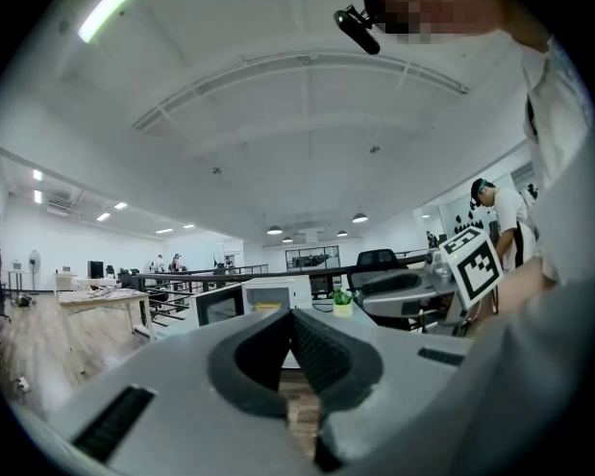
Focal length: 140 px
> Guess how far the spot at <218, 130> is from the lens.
2.16 meters
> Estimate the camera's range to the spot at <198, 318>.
0.51 meters
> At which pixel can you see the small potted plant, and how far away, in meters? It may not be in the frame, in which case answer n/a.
<342, 300>, 0.83 meters
